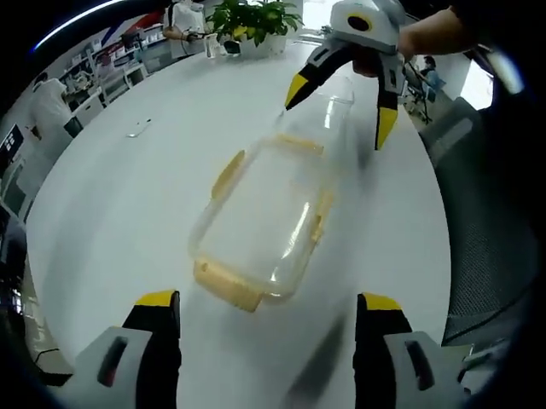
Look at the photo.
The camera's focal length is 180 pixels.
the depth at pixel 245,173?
206 mm
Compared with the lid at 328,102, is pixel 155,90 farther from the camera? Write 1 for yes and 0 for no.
1
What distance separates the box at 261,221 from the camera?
174 mm
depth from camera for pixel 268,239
165 mm
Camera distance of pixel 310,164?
212 mm
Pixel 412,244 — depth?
159 mm
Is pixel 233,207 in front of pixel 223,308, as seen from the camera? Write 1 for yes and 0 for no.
0
